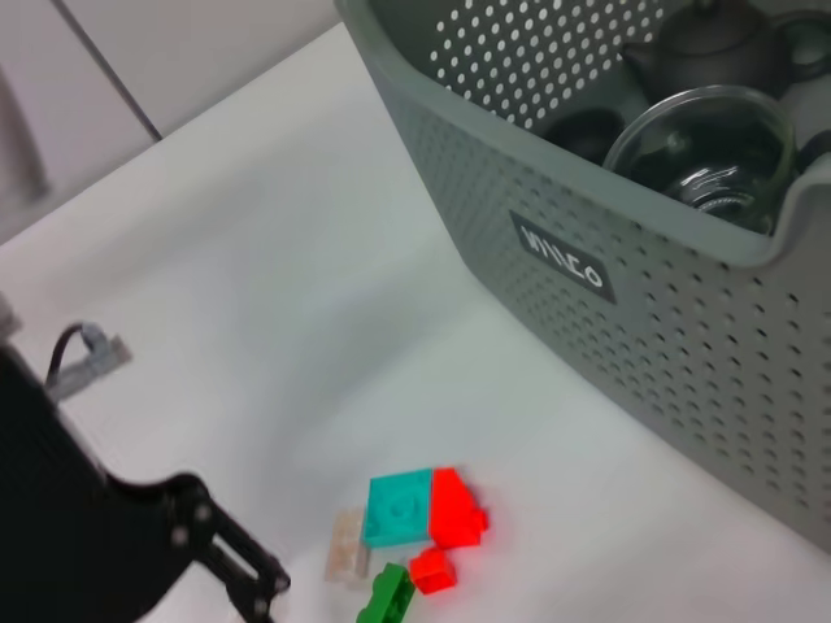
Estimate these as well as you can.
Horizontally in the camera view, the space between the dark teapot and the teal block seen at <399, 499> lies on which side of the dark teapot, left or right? left
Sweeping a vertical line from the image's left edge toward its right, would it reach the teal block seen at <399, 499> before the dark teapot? yes
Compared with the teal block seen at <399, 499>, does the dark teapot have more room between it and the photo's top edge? no
